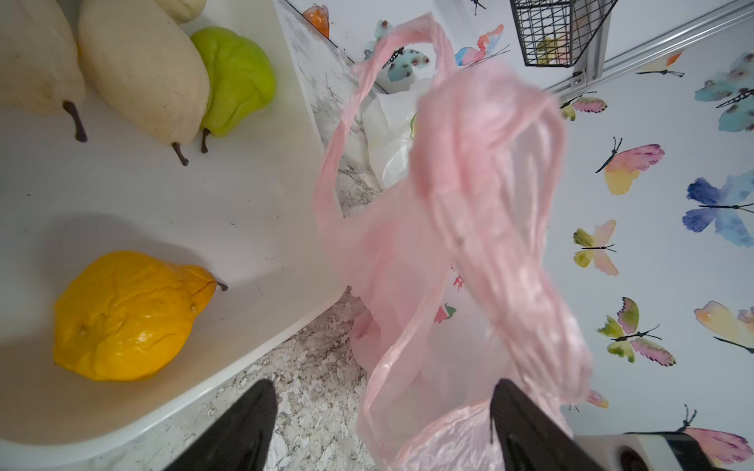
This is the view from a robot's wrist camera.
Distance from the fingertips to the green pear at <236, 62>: 26 cm.
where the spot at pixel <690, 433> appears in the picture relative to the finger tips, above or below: Below.
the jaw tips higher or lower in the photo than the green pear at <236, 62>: Lower.
